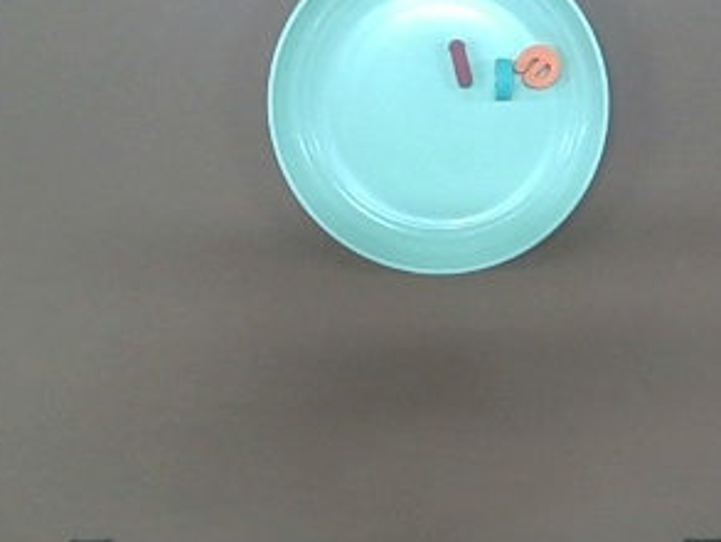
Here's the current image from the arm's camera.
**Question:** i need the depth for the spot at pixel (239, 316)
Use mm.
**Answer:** 617

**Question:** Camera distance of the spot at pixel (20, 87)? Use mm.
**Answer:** 594

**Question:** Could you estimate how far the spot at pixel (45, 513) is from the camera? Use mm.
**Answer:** 669

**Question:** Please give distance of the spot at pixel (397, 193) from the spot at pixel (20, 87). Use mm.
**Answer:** 237

